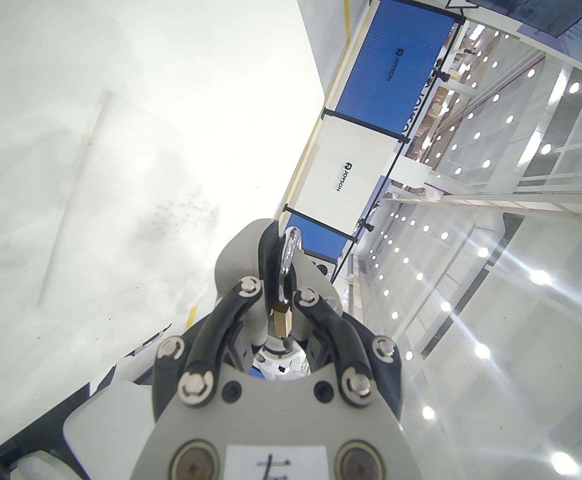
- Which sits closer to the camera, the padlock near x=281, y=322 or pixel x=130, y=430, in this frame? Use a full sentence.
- In the comparison between the padlock near x=281, y=322 and pixel x=130, y=430, the closer to the camera is the padlock near x=281, y=322.
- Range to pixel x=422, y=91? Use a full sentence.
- The z-distance from the camera to pixel x=422, y=91 is 2.592 m.
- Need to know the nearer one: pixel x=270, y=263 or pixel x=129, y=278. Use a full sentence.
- Depth-wise, of pixel x=270, y=263 and pixel x=129, y=278, the nearer is pixel x=270, y=263.
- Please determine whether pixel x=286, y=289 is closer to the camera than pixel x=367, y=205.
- Yes.
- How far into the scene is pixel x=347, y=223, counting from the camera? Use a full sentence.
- The z-distance from the camera to pixel x=347, y=223 is 3.133 m.
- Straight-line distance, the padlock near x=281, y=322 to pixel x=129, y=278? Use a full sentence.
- Pixel x=129, y=278 lies at a distance from the padlock near x=281, y=322 of about 0.246 m.
